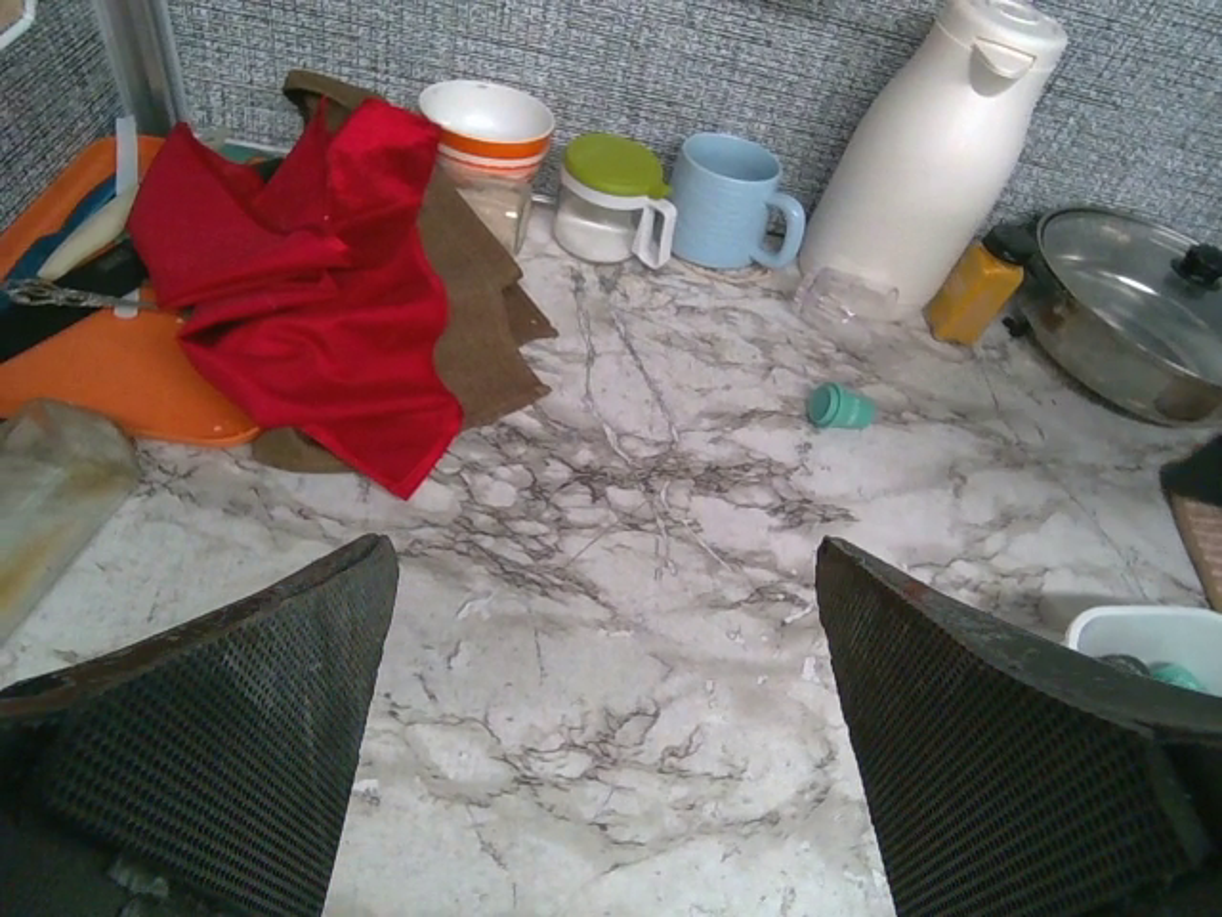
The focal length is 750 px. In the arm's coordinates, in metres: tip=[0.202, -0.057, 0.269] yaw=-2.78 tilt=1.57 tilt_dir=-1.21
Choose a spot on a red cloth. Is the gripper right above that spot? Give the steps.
Red cloth: at (302, 272)
Where the gripper would land: (479, 853)
Gap right in the picture: about -0.155 m
Gap up in the picture: about 0.326 m
Picture right, in the arm's axes = (cos(yaw), sin(yaw)) = (cos(-2.78), sin(-2.78)) = (-0.935, -0.354)
Picture up, in the arm's axes = (-sin(yaw), cos(yaw)) = (0.354, -0.935)
Move = gap right * picture right + gap up * picture up = -0.155 * (-0.935, -0.354) + 0.326 * (0.354, -0.935) = (0.260, -0.250) m
Target = tip + move = (0.202, -0.057) + (0.260, -0.250) = (0.462, -0.307) m
Distance to move = sqrt(0.260^2 + (-0.250)^2) = 0.361 m
Lined up (within 0.02 m)? 0.361 >= 0.02, so no
